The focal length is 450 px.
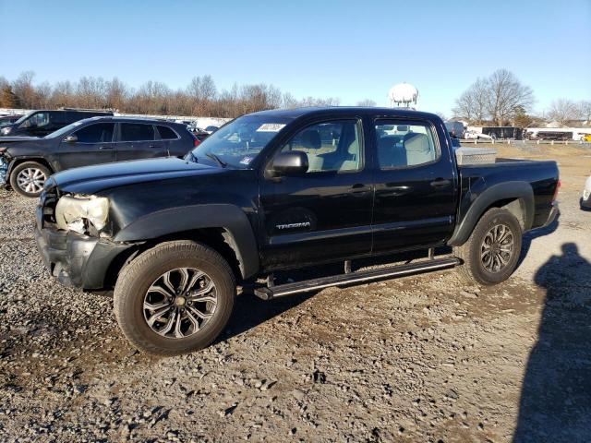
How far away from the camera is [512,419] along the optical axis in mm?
2760

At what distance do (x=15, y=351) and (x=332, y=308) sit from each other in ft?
8.72

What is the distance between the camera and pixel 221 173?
3559 mm

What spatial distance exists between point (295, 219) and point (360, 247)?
78cm

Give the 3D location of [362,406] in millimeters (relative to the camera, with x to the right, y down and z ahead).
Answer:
(423, 1169, 2871)

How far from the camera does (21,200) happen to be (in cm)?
925

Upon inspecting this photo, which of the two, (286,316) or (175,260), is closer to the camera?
(175,260)

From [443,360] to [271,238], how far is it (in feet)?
5.35

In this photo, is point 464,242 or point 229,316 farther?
point 464,242

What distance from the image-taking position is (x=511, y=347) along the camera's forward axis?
3.68 meters

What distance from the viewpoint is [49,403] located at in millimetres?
2834

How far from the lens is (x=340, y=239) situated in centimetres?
402

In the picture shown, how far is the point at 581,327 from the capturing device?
159 inches

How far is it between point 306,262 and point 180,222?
1.18 metres

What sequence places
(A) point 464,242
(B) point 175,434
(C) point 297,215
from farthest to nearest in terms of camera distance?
(A) point 464,242, (C) point 297,215, (B) point 175,434

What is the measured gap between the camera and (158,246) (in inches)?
131

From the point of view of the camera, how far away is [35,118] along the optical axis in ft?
45.4

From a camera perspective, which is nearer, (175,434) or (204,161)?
(175,434)

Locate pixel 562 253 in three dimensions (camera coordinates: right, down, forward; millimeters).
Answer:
(3720, 443, 6328)

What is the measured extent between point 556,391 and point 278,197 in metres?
2.39

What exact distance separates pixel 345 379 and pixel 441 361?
81 cm

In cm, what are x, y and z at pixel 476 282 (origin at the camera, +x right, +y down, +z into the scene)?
(200, 68, 501)

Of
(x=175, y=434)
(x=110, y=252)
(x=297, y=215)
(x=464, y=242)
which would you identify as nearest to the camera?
(x=175, y=434)
